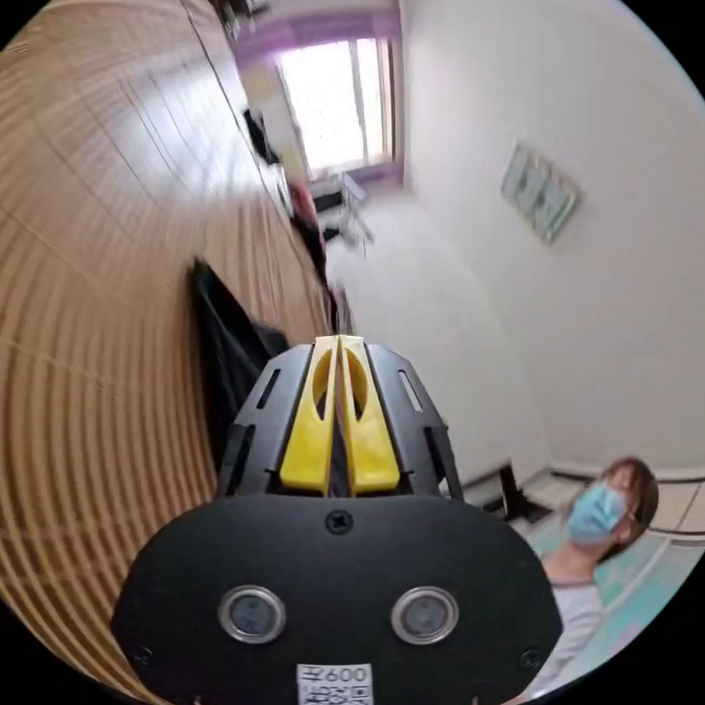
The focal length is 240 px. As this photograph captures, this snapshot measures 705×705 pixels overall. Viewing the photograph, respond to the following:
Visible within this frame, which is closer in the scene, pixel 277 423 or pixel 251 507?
pixel 251 507

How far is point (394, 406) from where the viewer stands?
8.7cm

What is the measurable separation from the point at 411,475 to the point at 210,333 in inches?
10.96

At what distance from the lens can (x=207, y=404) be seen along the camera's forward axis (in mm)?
237

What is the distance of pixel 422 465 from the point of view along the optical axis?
68 millimetres

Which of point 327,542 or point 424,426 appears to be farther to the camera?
point 424,426

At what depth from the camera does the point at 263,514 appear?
4.8 cm

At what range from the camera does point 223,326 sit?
281 millimetres

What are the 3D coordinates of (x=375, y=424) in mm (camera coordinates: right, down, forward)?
(8, 24, 81)

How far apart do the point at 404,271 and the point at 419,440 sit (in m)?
3.767

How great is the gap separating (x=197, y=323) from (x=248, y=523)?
27.6 centimetres

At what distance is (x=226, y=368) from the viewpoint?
272 mm

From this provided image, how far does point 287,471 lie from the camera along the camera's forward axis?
66mm

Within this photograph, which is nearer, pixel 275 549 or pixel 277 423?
pixel 275 549

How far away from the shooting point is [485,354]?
9.928 feet

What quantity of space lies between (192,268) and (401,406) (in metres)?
0.316

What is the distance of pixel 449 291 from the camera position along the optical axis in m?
3.346

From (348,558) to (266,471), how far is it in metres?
0.034

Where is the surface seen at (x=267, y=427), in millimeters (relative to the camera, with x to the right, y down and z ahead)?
(-28, 25, 76)

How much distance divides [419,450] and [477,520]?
0.094 ft

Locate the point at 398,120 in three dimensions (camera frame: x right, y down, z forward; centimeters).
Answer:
(86.1, -392.4, 298.0)
